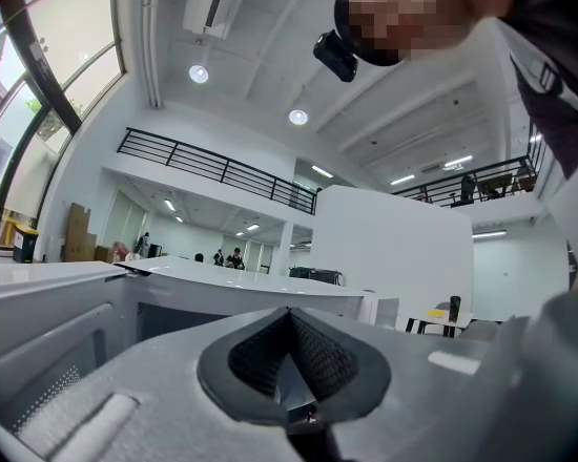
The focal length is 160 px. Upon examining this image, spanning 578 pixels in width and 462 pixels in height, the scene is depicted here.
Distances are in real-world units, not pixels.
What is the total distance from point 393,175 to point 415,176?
0.884 meters

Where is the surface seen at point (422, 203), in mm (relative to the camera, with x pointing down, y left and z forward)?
(-467, -2197, 2125)

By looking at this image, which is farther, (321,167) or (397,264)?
(321,167)

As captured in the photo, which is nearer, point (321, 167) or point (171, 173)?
point (171, 173)

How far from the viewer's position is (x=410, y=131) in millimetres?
3688

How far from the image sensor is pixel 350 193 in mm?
3665

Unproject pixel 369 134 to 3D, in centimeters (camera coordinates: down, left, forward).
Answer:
(-309.4, -255.4, 430.6)

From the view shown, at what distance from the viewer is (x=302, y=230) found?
473.1 cm

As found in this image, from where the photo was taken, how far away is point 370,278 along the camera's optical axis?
2.599 m

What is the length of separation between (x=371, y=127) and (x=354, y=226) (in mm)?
3247

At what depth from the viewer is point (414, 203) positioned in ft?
7.395

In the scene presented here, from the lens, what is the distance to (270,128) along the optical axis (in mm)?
4352

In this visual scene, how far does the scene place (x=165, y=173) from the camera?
3.100 m

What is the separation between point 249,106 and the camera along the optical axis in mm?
4126

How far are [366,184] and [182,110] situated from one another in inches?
261.18

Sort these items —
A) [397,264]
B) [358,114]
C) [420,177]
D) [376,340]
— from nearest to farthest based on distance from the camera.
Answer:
[376,340], [397,264], [358,114], [420,177]

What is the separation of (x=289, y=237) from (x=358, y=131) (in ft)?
13.234

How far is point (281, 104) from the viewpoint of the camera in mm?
4006

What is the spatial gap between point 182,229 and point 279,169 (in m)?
3.815

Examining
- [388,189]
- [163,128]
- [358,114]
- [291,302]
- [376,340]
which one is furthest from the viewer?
[388,189]

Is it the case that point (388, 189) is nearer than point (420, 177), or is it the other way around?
point (420, 177)

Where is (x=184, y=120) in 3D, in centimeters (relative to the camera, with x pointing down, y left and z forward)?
(-302.5, 284.9, 336.7)

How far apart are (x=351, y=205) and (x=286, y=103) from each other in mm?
3543
